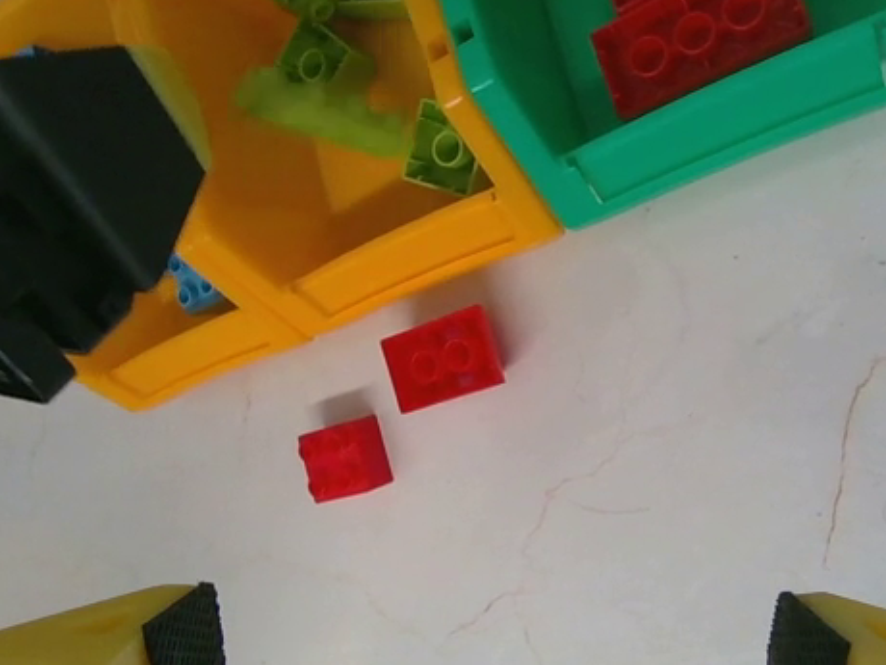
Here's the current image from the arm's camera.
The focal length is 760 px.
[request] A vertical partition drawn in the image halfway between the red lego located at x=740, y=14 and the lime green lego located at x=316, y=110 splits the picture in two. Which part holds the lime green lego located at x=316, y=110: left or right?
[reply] left
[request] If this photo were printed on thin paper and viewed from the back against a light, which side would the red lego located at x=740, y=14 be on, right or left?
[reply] left
